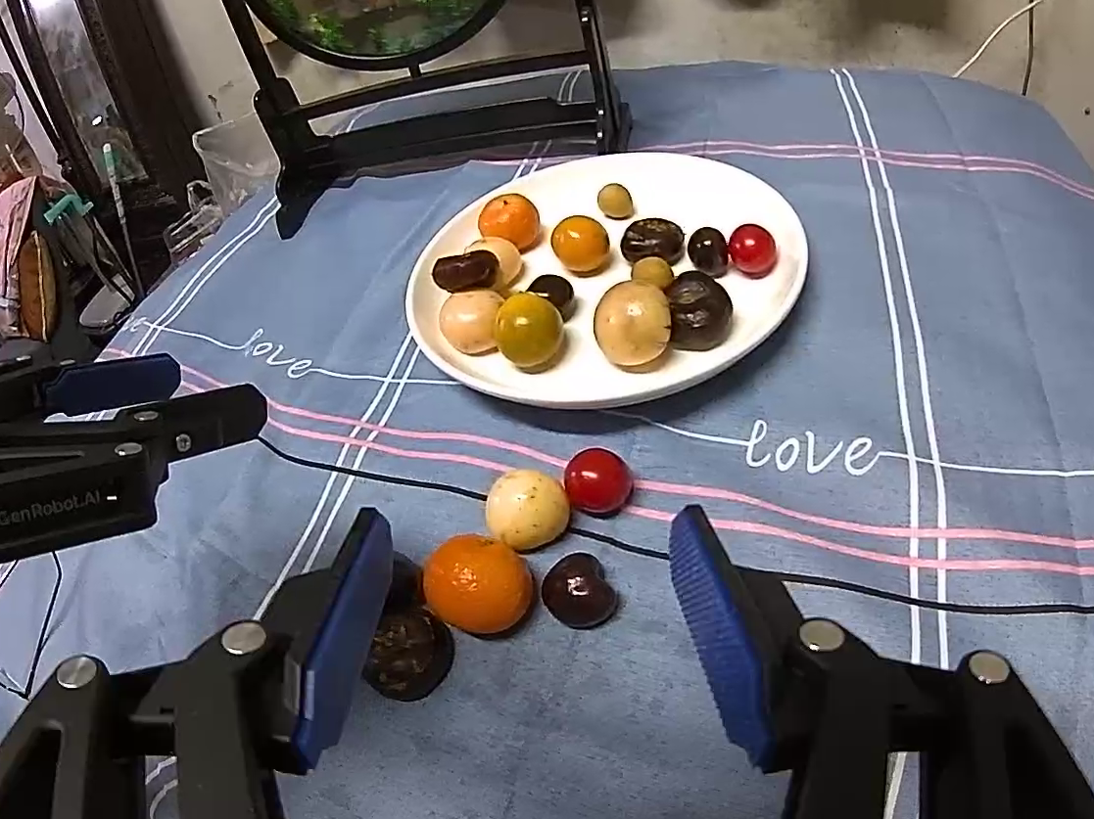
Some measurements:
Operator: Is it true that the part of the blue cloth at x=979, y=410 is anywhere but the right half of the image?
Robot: no
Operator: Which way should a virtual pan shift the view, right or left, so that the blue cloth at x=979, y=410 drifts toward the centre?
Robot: right
